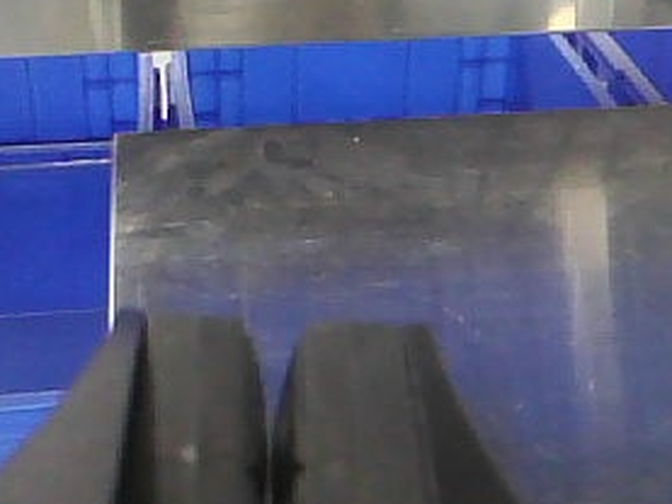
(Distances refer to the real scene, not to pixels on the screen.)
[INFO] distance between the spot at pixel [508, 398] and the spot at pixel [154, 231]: 176 mm
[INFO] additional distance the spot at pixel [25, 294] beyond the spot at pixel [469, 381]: 706 mm
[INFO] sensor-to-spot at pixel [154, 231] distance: 533 mm
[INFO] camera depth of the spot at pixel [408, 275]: 512 mm
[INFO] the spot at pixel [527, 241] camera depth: 536 mm
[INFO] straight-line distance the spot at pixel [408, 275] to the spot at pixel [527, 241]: 60 mm
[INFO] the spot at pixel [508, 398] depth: 451 mm
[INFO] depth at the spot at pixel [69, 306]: 1176 mm
